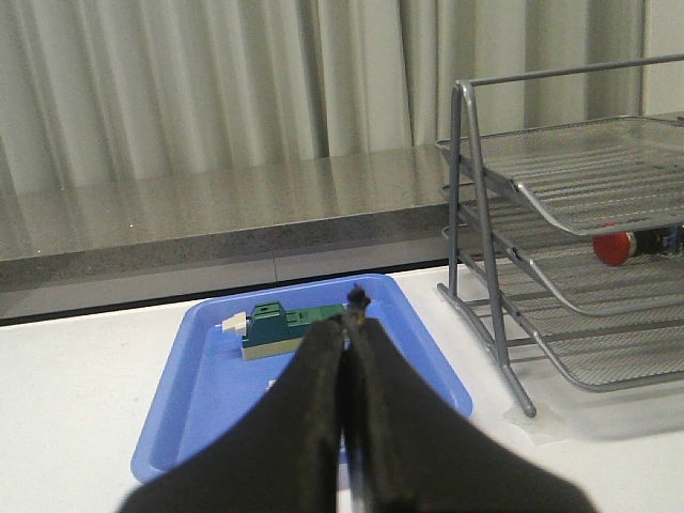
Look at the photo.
Q1. Find any tray and give the pixel.
A1. (x=204, y=374)

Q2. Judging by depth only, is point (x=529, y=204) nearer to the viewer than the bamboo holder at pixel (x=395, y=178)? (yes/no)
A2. Bamboo holder not found.

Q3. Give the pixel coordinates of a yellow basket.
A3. Not found.

